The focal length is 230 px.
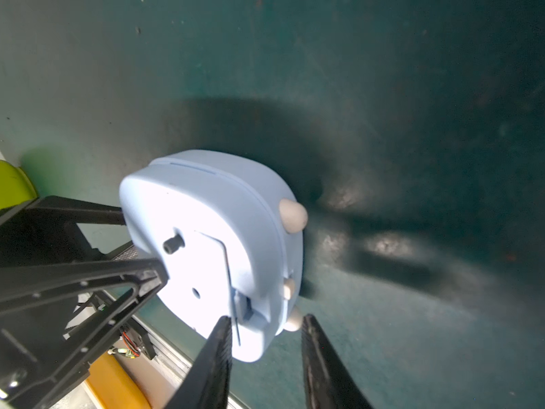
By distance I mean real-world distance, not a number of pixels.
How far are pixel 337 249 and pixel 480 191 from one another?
0.053 meters

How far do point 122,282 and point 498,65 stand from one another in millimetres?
157

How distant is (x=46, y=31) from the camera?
0.540ft

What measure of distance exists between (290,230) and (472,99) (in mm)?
66

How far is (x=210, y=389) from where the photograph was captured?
0.071 metres

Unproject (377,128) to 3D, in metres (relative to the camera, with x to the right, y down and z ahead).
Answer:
(0.036, -0.024, 0.080)

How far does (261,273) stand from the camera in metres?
0.085

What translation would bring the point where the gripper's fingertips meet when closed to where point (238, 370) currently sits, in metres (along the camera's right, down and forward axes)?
(-0.028, 0.100, 0.125)

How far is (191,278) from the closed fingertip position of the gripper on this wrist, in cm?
3.9

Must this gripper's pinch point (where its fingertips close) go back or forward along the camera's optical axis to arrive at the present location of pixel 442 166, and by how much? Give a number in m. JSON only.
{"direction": "back", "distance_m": 0.021}

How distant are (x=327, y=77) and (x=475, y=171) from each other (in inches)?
2.09

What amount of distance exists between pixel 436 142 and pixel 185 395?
0.100 meters

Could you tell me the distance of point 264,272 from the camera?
0.086 m

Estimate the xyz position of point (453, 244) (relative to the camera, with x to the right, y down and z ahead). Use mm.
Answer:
(62, 13, 83)

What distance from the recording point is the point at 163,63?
0.117 meters

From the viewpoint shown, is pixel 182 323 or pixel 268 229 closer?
pixel 268 229

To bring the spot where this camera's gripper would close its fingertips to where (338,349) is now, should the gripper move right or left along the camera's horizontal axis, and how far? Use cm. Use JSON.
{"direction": "right", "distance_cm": 4.2}

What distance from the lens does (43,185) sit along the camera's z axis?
34.2 centimetres

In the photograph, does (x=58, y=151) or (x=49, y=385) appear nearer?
(x=49, y=385)

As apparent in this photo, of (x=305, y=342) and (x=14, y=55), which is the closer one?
(x=305, y=342)

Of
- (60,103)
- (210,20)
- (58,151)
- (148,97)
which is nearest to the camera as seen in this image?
(210,20)

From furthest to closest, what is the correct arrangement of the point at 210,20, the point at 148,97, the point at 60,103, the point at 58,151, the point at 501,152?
1. the point at 58,151
2. the point at 60,103
3. the point at 148,97
4. the point at 210,20
5. the point at 501,152

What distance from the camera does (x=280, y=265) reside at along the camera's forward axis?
0.093 metres

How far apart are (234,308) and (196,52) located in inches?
4.32

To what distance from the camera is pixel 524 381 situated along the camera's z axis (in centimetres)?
9.1

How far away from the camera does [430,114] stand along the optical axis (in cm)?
7.2

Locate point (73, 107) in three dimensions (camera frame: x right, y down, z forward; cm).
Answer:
(-17.5, -7.9, 18.8)
